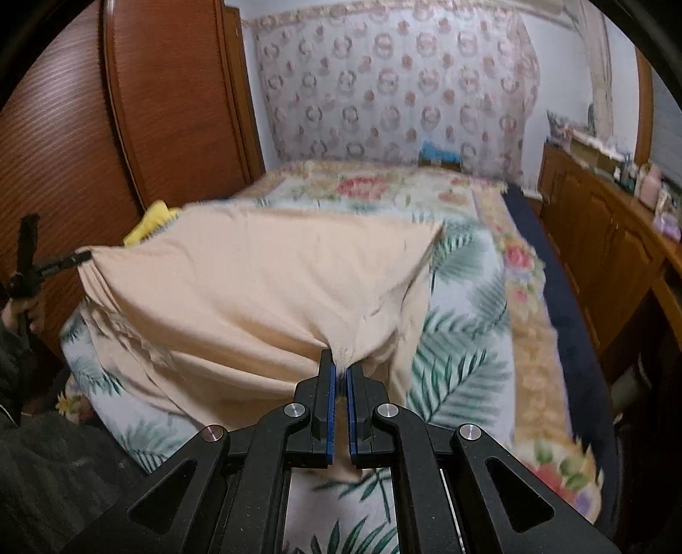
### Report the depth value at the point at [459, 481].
5.6cm

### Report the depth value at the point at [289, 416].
7.7cm

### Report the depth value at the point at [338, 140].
210.6cm

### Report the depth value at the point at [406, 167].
147.3cm

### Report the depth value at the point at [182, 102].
87.2cm

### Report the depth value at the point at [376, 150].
208.3cm

